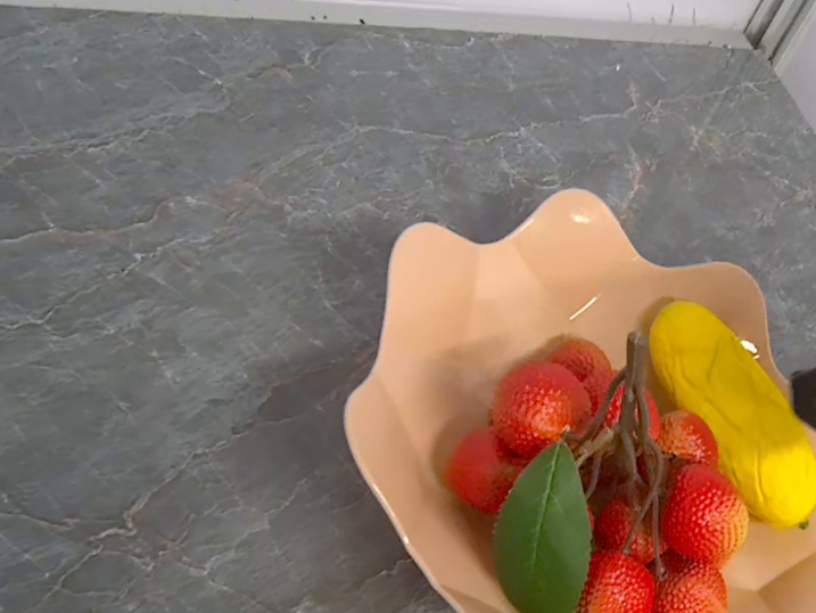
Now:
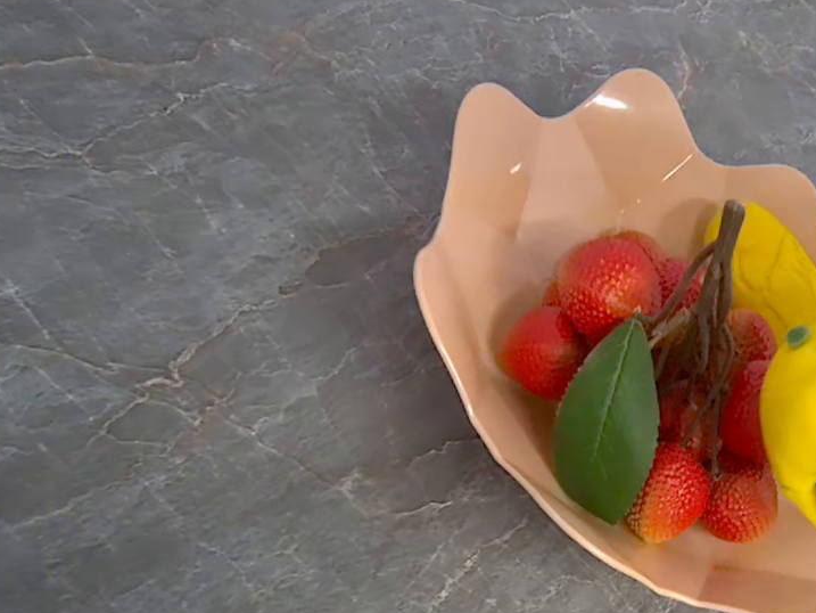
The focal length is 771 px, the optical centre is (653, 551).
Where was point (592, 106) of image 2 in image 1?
[528, 228]
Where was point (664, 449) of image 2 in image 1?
[601, 558]
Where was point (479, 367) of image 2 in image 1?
[422, 488]
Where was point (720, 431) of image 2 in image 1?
[662, 533]
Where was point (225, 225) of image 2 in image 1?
[180, 373]
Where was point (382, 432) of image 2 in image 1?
[333, 558]
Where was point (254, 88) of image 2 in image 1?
[208, 240]
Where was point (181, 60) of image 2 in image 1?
[139, 223]
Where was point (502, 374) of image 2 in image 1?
[446, 492]
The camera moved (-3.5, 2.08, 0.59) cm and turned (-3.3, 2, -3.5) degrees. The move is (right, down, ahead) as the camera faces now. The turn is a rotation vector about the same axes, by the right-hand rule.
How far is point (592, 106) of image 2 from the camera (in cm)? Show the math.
Match in image 1: (528, 228)
Lens distortion: small, but non-square pixels can throw off triangulation
Estimated depth ≈ 35.2 cm
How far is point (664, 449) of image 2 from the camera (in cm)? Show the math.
Match in image 1: (601, 558)
Lens distortion: small
With the camera's turn undone = (601, 558) rotated by (3.3, -2, 3.5) degrees = (575, 510)
Shift in x = 575 − 664 = -89 px
Pixels from centre = 575 − 653 = -78 px
Depth = (focal length × move right − pixels from centre × move ahead) ÷ shift = (771 × (-3.5) − (-78) × 0.59) ÷ (-89) = (-2698.5 − (-46.02)) ÷ (-89) = -2652.48 ÷ (-89) = 29.8 cm
